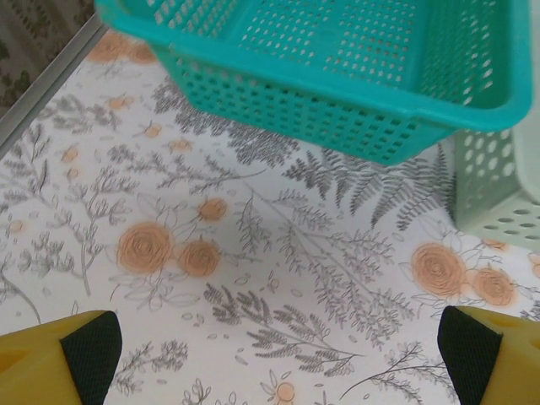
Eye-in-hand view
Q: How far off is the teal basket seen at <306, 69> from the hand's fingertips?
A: 0.137 metres
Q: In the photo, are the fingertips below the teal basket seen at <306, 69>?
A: yes
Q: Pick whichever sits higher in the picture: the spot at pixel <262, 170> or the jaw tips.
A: the spot at pixel <262, 170>
